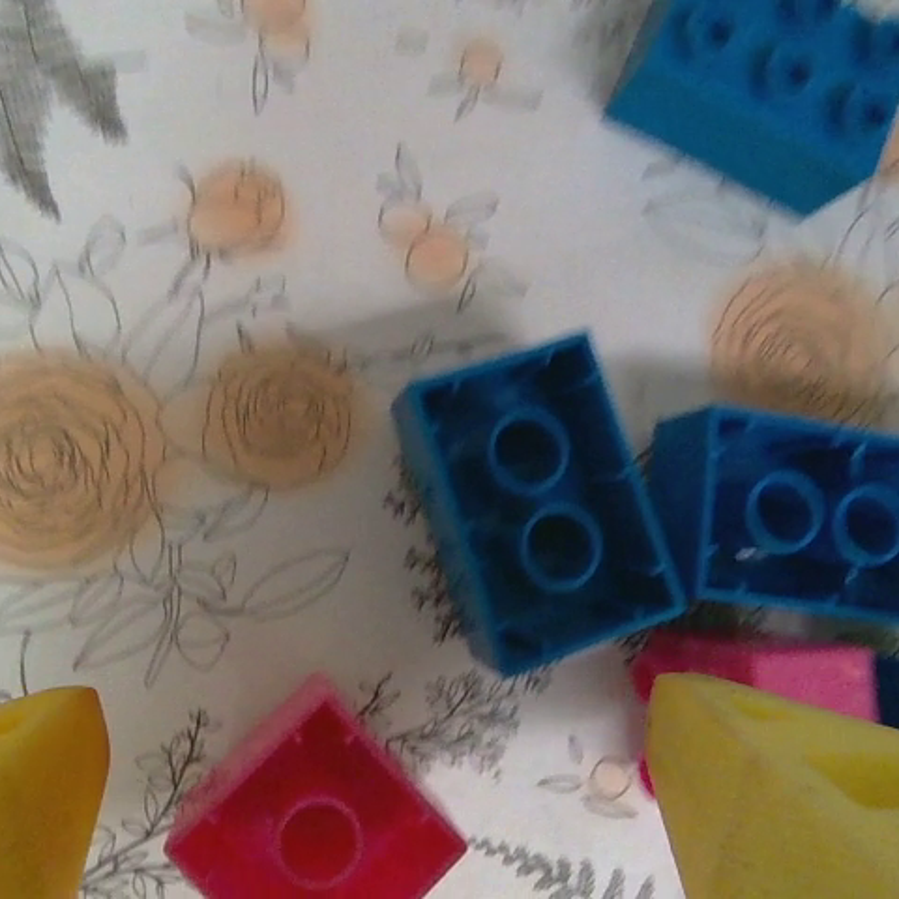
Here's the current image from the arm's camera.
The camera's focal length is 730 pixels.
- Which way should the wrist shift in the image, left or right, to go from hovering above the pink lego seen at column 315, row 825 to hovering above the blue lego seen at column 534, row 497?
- right
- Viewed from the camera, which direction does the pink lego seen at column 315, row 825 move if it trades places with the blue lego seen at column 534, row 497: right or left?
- right
